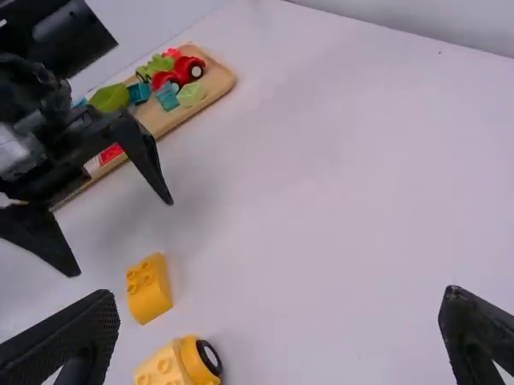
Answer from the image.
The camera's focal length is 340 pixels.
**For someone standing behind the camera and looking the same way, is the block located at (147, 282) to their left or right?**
left

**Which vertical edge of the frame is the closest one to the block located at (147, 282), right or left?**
left

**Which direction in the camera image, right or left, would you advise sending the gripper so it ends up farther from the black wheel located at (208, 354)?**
right

